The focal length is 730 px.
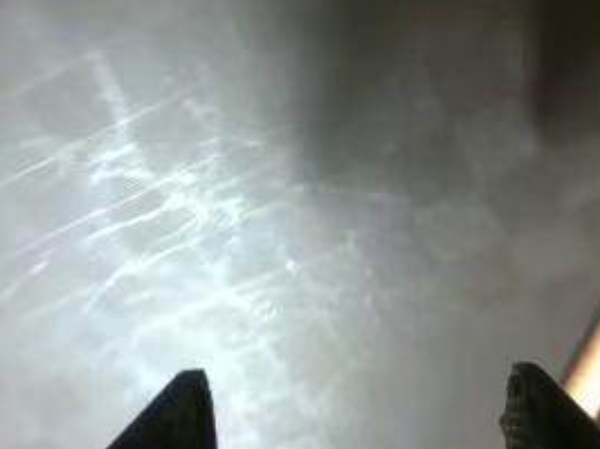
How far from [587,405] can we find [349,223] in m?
0.06

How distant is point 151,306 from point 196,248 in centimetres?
1.6

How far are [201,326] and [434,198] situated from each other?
0.168 ft

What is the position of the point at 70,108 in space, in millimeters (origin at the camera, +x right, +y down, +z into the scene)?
(-38, -20, 125)

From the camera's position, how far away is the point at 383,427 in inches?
5.96

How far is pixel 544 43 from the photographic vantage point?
114 mm

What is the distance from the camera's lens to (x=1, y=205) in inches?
5.30

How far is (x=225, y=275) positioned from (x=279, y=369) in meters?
0.02

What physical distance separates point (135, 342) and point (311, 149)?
0.05m

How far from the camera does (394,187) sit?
0.13 metres

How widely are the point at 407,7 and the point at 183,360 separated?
8.0 centimetres

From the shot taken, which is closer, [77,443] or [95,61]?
[95,61]

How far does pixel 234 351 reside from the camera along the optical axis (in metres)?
0.15

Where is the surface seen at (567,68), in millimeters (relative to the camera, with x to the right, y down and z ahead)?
(44, -26, 116)

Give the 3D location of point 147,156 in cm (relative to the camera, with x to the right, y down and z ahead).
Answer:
(-2.6, -1.2, 12.8)

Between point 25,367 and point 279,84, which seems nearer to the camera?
point 279,84

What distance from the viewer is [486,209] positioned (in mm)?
128

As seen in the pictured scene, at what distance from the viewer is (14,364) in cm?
15.0

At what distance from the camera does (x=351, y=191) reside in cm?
12.9

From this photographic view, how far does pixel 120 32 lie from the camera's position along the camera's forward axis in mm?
119

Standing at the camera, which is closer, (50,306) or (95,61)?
(95,61)
